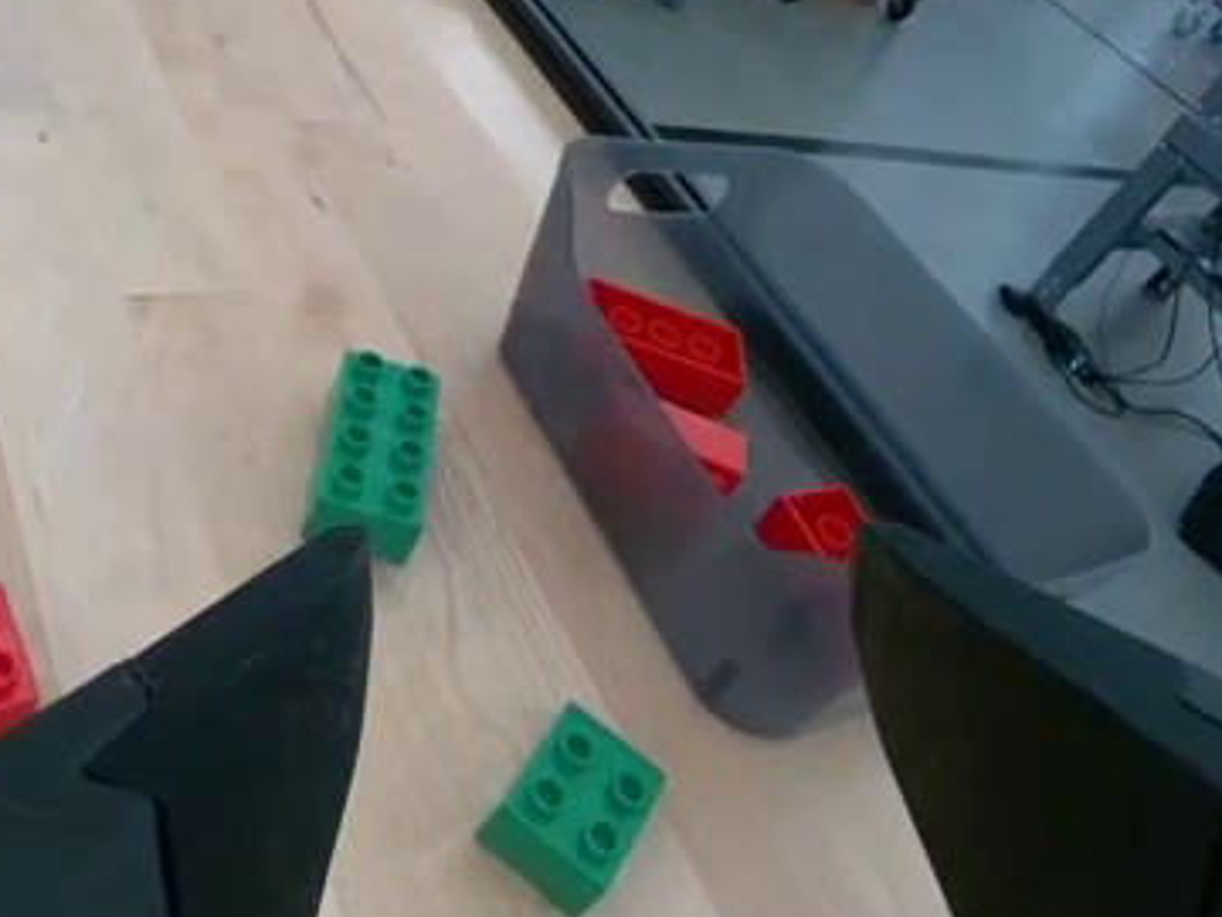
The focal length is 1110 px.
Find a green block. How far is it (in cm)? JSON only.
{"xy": [378, 453], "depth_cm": 31.9}
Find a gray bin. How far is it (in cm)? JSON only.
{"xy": [904, 409], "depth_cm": 40.6}
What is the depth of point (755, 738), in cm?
32.5
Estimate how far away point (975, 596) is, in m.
0.09
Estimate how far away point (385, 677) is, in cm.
29.3
